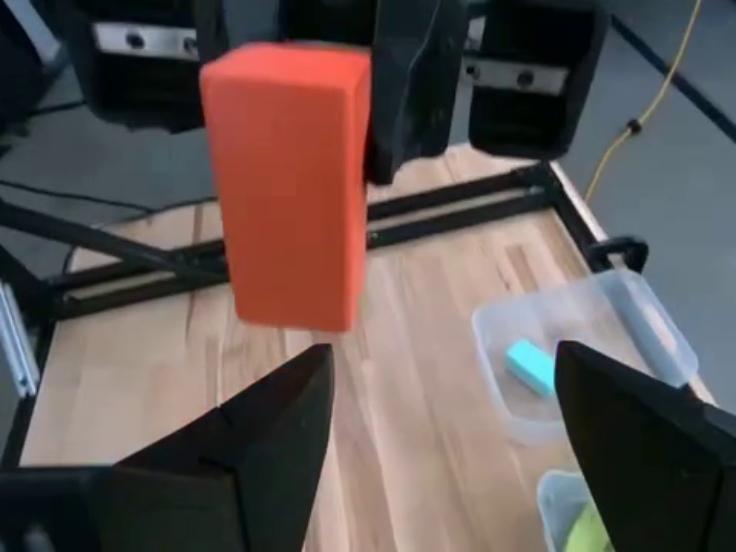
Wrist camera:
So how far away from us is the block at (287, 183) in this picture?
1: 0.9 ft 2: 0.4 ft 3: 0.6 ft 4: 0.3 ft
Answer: 2
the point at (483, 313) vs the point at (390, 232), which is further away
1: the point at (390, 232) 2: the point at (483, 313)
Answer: 1
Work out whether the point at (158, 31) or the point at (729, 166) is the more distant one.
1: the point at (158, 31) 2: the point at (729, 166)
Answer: 2
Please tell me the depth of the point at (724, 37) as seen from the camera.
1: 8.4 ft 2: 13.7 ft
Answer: 1
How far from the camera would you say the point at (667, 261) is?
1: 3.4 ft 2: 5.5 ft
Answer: 2
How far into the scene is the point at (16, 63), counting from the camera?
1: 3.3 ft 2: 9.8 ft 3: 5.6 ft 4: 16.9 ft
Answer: 2
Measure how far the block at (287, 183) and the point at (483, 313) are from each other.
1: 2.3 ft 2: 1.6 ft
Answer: 2
